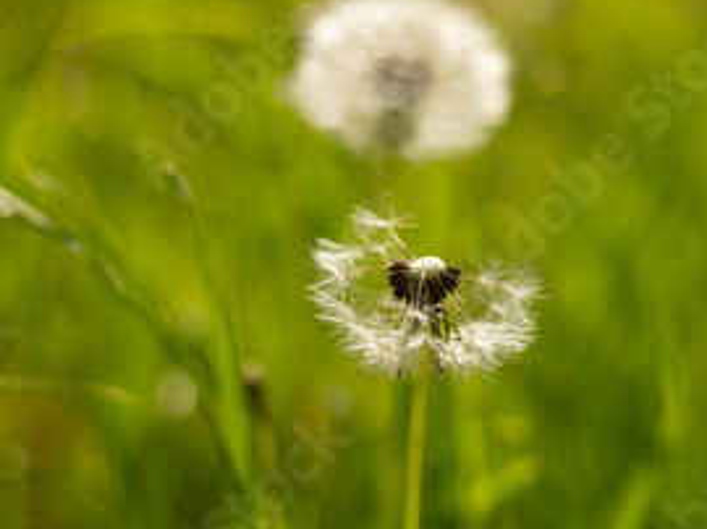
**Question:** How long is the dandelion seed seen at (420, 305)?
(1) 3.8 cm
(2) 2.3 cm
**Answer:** (1) 3.8 cm

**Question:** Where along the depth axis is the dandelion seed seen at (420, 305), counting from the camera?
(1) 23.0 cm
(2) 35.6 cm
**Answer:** (2) 35.6 cm

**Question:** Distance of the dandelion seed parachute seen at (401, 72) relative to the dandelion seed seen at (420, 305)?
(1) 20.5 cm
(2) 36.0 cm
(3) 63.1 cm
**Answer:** (1) 20.5 cm

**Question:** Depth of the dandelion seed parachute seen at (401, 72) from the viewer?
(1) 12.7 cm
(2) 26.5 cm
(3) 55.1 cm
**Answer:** (3) 55.1 cm

